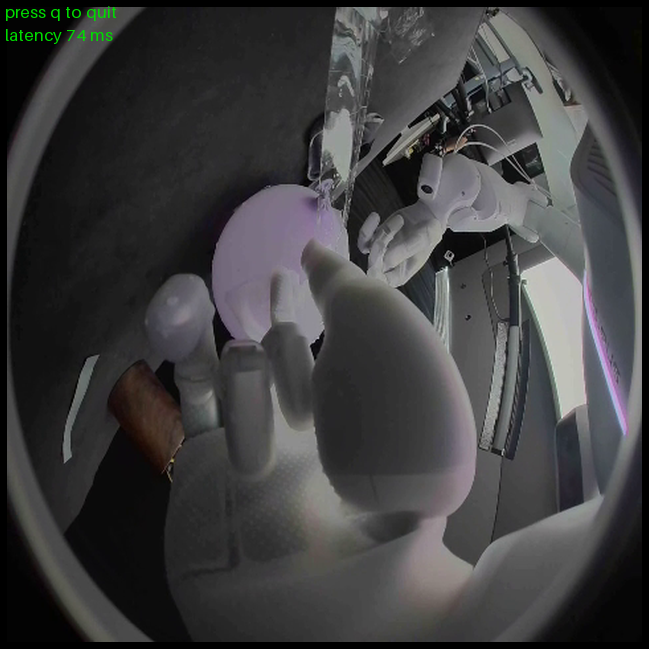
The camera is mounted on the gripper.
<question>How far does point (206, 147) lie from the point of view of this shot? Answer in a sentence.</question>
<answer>I'd estimate 7.9 centimeters.</answer>
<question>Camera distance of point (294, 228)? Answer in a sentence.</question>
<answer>It's 13.5 centimeters away.</answer>
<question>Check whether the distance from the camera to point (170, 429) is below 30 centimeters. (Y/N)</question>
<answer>Y</answer>
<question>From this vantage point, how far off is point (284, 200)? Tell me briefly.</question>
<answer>13.6 centimeters, roughly.</answer>
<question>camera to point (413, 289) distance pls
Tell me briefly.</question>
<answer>Around 178.3 centimeters.</answer>
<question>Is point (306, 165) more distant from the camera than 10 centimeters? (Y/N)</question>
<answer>Y</answer>
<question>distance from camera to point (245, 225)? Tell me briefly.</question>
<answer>Depth: 13.6 centimeters.</answer>
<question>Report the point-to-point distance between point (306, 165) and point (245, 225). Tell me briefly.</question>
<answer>Somewhere around 13.9 centimeters.</answer>
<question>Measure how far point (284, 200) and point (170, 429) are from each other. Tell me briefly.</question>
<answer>roughly 25.4 centimeters</answer>
